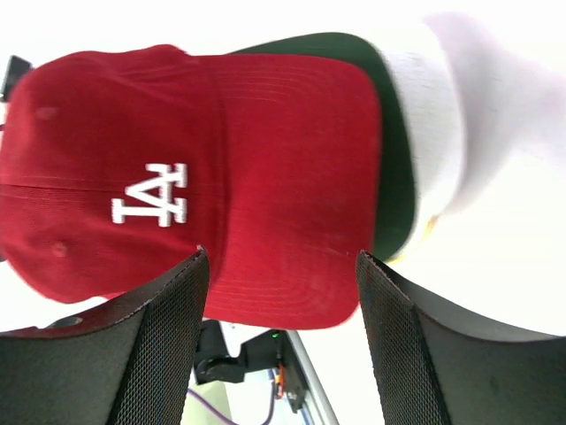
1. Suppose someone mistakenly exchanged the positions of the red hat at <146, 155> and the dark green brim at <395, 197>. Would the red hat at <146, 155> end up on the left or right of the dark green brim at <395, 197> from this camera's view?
right
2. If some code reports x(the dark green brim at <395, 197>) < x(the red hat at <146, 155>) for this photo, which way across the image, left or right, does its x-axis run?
left
